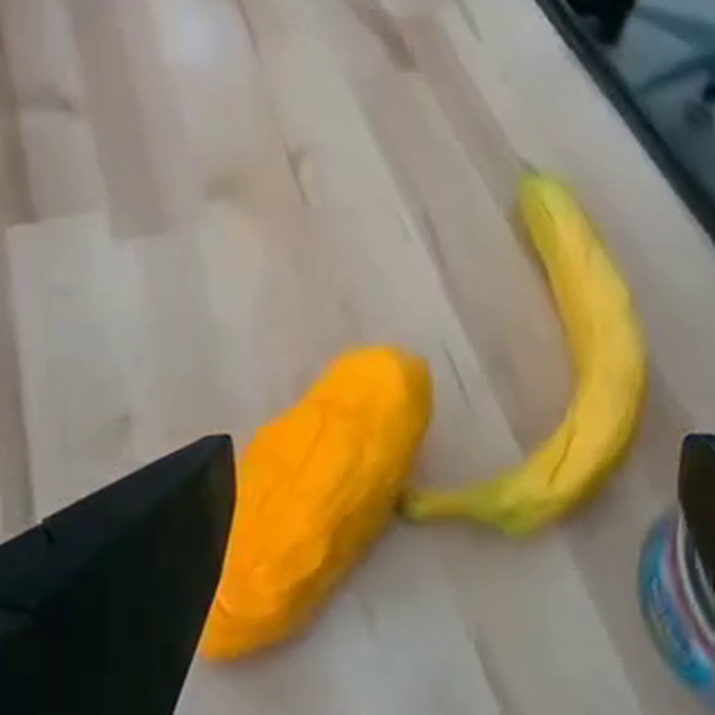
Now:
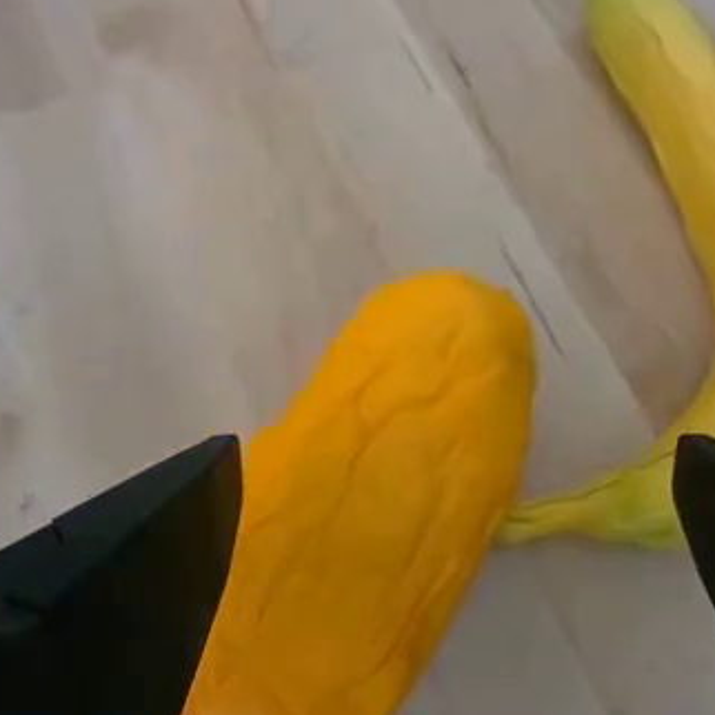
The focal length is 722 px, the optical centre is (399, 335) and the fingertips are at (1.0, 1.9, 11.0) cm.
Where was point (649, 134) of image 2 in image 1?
[549, 277]
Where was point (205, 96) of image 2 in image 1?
[263, 232]
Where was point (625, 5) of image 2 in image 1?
[537, 197]
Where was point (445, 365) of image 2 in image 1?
[377, 401]
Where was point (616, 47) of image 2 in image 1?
[533, 222]
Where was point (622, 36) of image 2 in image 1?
[535, 216]
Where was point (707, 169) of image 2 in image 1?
[574, 300]
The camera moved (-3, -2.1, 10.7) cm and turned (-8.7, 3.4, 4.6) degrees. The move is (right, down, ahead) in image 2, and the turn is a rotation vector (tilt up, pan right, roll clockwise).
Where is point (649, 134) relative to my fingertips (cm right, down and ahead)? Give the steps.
Same point in image 1: (549, 277)
Lens distortion: small
Corrected for the turn = (549, 277) rotated by (8.7, -3.4, -4.6) degrees = (498, 155)
Shift in x = 498 - 649 = -151 px
Pixels from centre = 498 - 399 = 99 px
Depth = (focal length * move right - pixels from centre * move ahead) / shift = (722 * (-3) - 99 * 10.7) / (-151) = (-2166 - 1059.3) / (-151) = -3225.3 / (-151) = 21.4 cm
Right of the camera = (x - centre x) * depth / focal length = (649 - 399) * 21.4 / 722 = 7.4 cm
Down from the camera = (y - centre y) * depth / focal length = (134 - 335) * 21.4 / 722 = -6.0 cm
Offset = (right, down, depth) - fingertips = (7.4, -6.0, 21.4) - (1.0, 1.9, 11.0) = (6.4, -7.9, 10.4) cm
Between the fingers? no
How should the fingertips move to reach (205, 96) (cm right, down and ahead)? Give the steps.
Same point in image 1: (263, 232)
Lens distortion: small
Corrected for the turn = (263, 232) rotated by (8.7, -3.4, -4.6) degrees = (200, 128)
Shift in y = 128 - 96 = 32 px
Pixels from centre = 128 - 335 = -207 px
Depth = (focal length * move down - pixels from centre * move ahead) / shift = (722 * (-2.1) - (-207) * 10.7) / 32 = (-1516.2 - (-2214.9)) / 32 = 698.7 / 32 = 21.8 cm
Right of the camera = (x - centre x) * depth / focal length = (205 - 399) * 21.8 / 722 = -5.9 cm
Down from the camera = (y - centre y) * depth / focal length = (96 - 335) * 21.8 / 722 = -7.2 cm
Offset = (right, down, depth) - fingertips = (-5.9, -7.2, 21.8) - (1.0, 1.9, 11.0) = (-6.9, -9.1, 10.8) cm
Between the fingers? no
